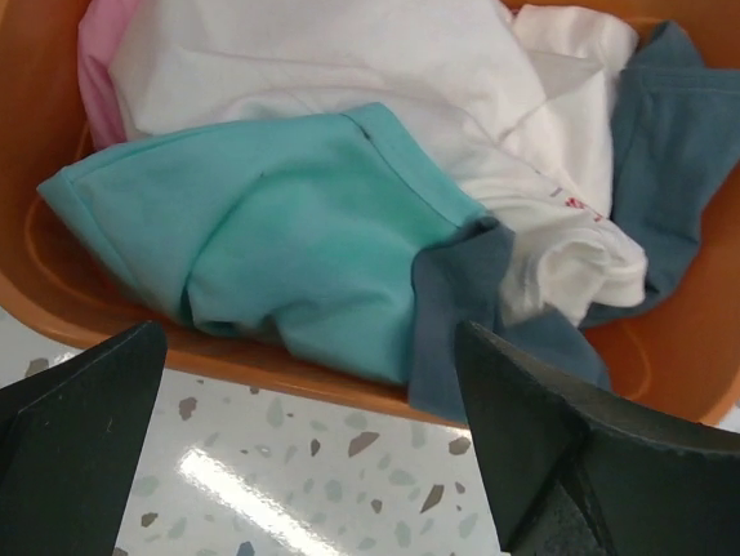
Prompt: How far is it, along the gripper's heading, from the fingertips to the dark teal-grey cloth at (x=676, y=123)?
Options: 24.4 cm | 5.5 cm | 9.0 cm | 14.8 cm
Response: 14.8 cm

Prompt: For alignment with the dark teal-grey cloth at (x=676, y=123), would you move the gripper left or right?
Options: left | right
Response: right

